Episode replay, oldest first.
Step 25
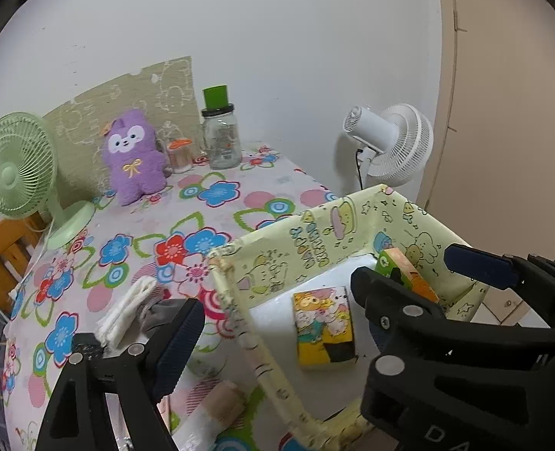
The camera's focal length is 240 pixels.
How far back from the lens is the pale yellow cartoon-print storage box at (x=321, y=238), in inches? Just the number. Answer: 8.6
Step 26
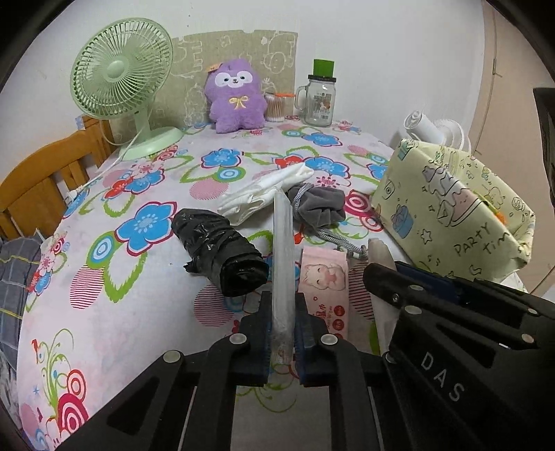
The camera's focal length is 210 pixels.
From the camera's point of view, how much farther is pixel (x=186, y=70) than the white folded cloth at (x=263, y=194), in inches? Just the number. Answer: 8.5
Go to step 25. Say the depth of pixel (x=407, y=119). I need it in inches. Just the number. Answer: 22.7
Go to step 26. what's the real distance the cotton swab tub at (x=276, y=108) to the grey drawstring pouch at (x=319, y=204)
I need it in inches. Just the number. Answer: 17.0
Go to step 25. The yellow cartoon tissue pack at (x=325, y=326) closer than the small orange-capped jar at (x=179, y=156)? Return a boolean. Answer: True
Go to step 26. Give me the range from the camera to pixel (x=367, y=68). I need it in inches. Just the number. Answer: 19.2
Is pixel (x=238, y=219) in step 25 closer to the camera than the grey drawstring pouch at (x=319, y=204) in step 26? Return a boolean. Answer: False
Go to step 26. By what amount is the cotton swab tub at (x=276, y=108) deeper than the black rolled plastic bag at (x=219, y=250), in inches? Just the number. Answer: 12.7
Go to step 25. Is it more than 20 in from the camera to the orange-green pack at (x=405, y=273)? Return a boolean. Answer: False
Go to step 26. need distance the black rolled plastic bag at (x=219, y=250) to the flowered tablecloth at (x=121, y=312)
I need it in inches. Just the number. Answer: 4.3
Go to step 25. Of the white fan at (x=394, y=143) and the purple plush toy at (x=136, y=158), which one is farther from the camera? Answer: white fan
